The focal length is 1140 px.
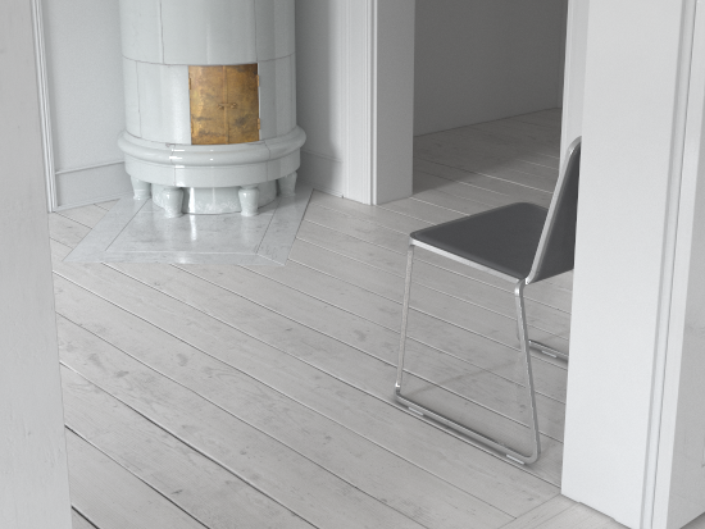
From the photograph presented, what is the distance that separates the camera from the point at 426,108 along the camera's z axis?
6.02m

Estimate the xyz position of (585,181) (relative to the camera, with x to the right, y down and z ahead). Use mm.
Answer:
(485, -174, 2346)

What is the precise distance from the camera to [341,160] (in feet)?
16.0

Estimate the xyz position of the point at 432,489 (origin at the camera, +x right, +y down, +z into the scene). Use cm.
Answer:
(18, 52, 263)

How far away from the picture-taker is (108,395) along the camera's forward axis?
3108 millimetres

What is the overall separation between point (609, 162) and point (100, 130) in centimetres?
296

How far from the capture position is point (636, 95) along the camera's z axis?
2201 millimetres

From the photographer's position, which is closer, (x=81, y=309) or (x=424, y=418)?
(x=424, y=418)

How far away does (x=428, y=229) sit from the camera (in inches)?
117

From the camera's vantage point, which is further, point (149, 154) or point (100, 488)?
point (149, 154)

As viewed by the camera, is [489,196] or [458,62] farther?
[458,62]

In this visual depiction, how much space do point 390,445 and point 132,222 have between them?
208 cm

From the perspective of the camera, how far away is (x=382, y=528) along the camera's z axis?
2.48 metres

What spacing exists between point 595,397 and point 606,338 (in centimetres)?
15

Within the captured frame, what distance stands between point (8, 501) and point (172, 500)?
4.33ft

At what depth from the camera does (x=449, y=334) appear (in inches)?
137

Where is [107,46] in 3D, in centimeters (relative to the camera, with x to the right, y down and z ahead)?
(-101, -90, 469)

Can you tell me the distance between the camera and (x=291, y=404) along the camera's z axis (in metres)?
3.05

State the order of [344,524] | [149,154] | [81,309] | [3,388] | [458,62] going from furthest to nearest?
1. [458,62]
2. [149,154]
3. [81,309]
4. [344,524]
5. [3,388]

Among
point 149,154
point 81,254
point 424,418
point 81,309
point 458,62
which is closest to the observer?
point 424,418

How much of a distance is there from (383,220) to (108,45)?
135 centimetres

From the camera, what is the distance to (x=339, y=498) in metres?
2.59

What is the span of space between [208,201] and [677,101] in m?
2.77
